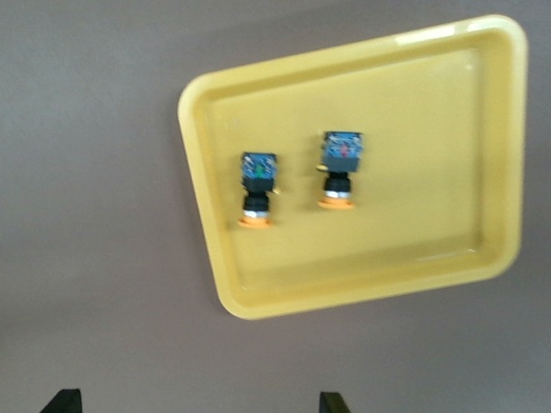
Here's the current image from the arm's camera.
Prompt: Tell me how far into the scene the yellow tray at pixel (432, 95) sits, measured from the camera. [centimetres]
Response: 41.6 cm.

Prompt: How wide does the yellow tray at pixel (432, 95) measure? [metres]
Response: 0.332 m.

